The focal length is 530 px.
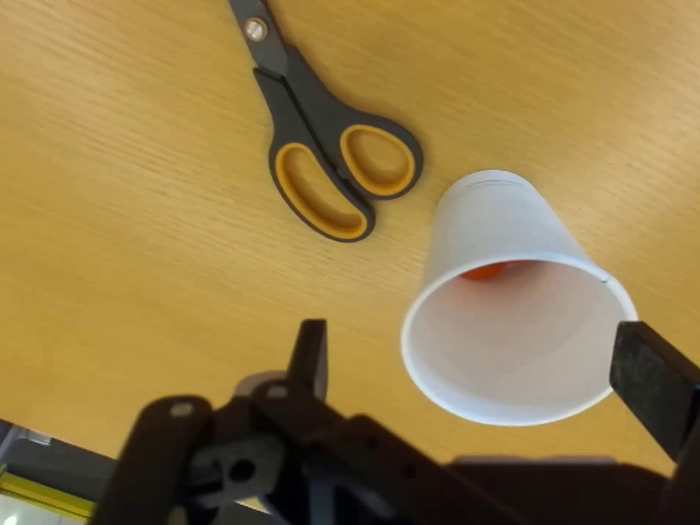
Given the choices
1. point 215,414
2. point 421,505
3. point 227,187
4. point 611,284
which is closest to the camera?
point 421,505

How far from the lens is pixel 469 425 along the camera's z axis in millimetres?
374

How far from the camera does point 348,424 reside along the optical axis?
0.10 m

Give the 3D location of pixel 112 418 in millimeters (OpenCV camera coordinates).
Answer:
(-181, 119, 415)

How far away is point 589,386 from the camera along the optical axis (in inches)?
8.29

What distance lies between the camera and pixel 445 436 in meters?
0.38

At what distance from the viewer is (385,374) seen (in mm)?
357

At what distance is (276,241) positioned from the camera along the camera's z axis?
314 mm

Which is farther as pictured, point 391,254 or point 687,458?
point 391,254

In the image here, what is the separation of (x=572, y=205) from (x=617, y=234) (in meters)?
0.03

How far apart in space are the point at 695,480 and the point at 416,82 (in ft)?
0.71

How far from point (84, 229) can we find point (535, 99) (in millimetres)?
264

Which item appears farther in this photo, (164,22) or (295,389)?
(164,22)

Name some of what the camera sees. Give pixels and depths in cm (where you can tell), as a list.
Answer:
- white cup (497, 226): 20.3 cm
- orange block (485, 271)

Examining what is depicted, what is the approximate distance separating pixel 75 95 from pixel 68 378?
21.7 centimetres

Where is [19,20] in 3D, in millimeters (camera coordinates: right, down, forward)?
(-159, -117, 266)

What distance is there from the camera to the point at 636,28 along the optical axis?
0.23 metres

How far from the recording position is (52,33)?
0.27 m
